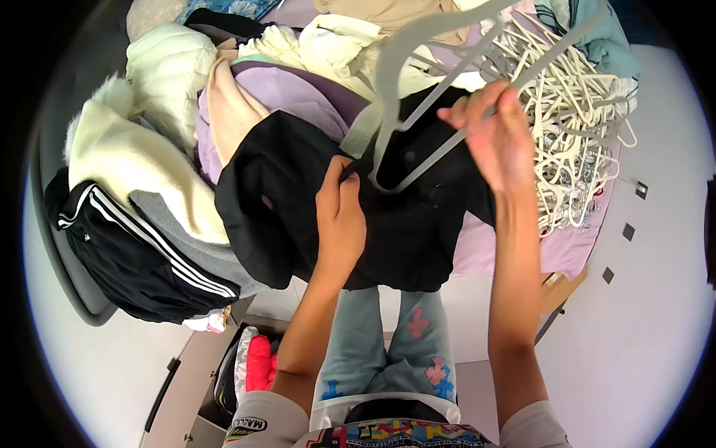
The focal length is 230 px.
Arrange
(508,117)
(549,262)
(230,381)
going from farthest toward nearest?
(230,381) → (549,262) → (508,117)

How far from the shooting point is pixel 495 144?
0.213 metres

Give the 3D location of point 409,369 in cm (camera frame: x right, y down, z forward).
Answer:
(8.8, 32.8, 47.3)

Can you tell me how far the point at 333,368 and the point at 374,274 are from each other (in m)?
0.268

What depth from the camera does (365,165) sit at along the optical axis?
25.6cm

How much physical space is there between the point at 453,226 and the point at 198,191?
611mm

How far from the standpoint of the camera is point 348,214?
9.22 inches

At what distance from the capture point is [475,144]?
229 mm

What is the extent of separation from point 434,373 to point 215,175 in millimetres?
649

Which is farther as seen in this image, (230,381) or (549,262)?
(230,381)

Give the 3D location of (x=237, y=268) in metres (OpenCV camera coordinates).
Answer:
(-0.352, 0.094, 0.519)

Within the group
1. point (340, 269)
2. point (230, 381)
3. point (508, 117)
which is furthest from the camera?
point (230, 381)

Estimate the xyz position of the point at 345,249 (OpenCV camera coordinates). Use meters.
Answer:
(-0.029, 0.018, 0.244)

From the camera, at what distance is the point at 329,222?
0.788 feet

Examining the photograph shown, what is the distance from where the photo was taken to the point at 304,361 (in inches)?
11.89

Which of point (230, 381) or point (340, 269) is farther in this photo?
point (230, 381)

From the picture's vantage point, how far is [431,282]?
0.591 meters

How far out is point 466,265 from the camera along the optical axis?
770 mm

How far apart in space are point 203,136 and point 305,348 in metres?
0.431

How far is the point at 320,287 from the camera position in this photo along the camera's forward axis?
263mm

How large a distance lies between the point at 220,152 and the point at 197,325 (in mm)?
1122

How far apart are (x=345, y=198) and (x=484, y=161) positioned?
0.538ft
